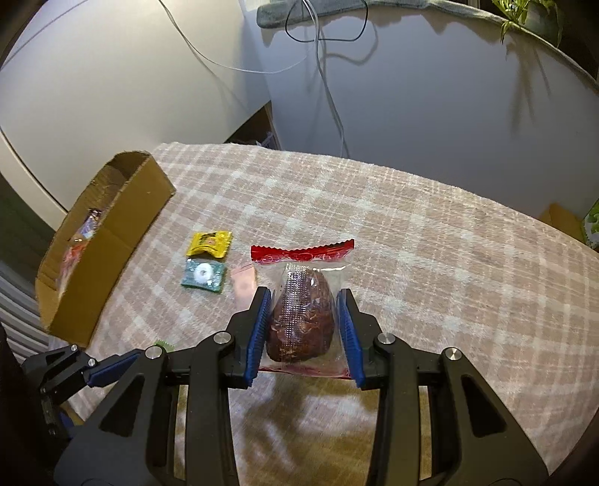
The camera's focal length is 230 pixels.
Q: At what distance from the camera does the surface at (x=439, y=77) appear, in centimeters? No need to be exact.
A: Roughly 36cm.
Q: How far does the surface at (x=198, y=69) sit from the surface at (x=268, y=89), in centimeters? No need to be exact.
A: Roughly 28cm.
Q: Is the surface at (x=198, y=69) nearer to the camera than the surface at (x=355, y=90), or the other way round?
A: The surface at (x=198, y=69), it seems.
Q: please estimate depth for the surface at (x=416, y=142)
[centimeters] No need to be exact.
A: Roughly 53cm.
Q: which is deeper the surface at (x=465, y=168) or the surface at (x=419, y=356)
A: the surface at (x=465, y=168)
